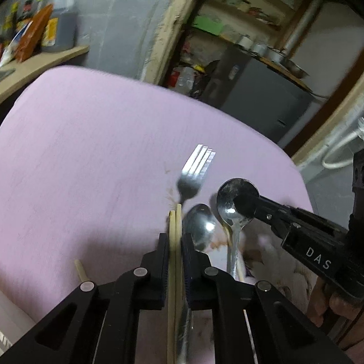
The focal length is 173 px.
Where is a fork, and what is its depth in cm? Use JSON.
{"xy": [194, 173], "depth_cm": 18.7}
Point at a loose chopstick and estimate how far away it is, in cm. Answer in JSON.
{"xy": [227, 232], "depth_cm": 16.5}
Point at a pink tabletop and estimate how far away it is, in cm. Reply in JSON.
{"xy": [79, 154], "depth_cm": 14.2}
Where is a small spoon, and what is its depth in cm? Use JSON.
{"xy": [199, 226], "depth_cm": 14.8}
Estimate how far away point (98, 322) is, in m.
0.054
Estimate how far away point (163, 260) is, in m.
0.089
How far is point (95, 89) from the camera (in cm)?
16.5
